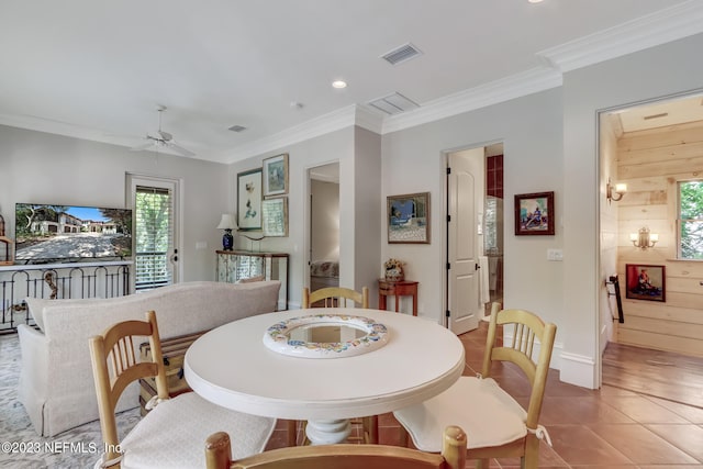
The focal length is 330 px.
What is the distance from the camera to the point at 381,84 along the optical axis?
3506 mm

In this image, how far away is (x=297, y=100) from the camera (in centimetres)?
394

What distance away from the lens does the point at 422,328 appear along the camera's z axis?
1.65 meters

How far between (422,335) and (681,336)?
4.63m

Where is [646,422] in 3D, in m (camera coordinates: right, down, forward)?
(2.00, 1.28, 2.25)

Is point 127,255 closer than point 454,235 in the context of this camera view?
No

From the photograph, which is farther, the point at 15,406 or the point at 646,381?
the point at 646,381

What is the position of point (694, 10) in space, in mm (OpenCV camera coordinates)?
(2414, -1576, 2332)

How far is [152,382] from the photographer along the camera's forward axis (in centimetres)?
223

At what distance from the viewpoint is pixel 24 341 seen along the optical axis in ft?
7.41

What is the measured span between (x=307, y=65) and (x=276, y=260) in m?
3.00

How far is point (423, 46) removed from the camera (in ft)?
9.25

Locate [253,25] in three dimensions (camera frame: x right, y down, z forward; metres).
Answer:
(-0.75, -1.59, 2.53)

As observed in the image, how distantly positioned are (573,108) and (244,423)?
11.1 ft

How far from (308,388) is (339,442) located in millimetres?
479

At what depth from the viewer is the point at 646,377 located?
9.88 feet

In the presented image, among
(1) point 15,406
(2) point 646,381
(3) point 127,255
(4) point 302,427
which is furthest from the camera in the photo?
(3) point 127,255

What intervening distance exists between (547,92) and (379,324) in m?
3.03

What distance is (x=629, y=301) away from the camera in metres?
4.45

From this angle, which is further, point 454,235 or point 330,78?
point 454,235

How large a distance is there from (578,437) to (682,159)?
4.05m

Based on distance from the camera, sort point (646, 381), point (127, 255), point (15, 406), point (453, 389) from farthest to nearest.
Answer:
1. point (127, 255)
2. point (646, 381)
3. point (15, 406)
4. point (453, 389)

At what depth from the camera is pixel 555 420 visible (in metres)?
2.28
